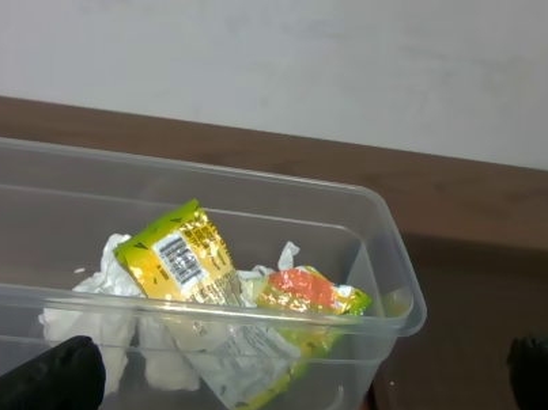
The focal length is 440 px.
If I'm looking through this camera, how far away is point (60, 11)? 53.6 cm
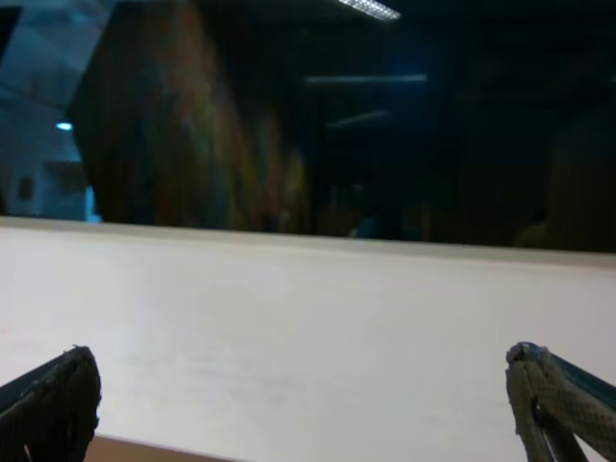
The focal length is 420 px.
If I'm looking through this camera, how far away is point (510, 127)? 68.4 cm
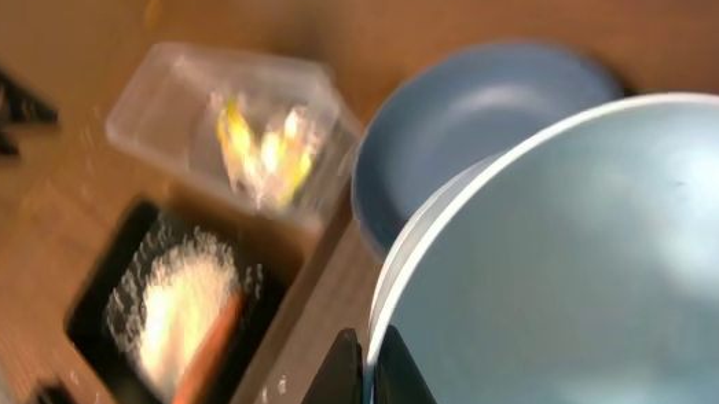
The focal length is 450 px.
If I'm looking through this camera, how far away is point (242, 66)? 45.8 cm
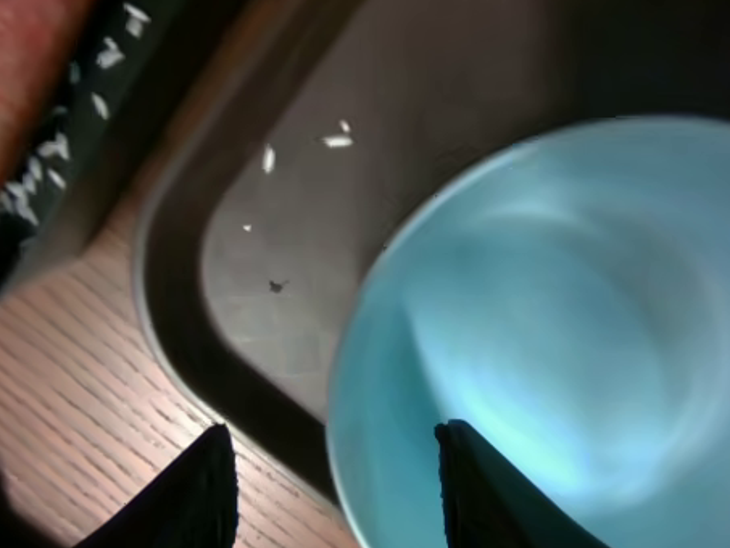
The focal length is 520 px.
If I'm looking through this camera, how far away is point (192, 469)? 7.7 cm
